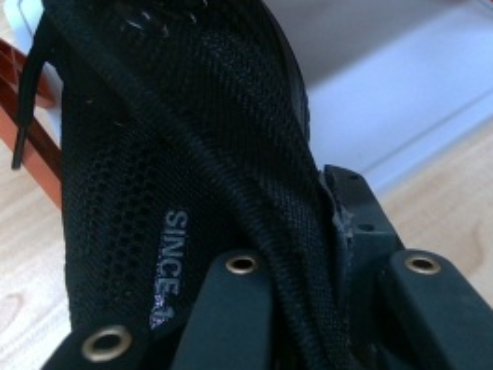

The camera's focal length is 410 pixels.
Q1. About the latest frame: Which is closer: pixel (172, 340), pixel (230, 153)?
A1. Pixel (172, 340)

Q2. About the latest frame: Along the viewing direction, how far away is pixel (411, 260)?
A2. About 0.075 m

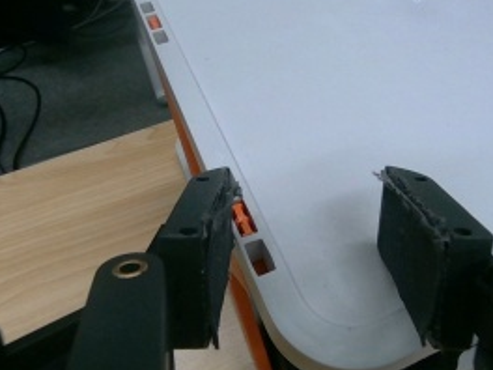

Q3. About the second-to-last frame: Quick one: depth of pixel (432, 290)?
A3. About 0.067 m

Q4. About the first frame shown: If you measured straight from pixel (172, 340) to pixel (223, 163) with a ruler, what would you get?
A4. About 0.036 m

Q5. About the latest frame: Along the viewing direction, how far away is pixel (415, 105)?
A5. About 0.169 m

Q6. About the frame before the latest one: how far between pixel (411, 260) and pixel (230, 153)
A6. About 0.041 m

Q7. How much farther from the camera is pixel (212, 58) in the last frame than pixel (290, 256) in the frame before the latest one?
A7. 0.120 m

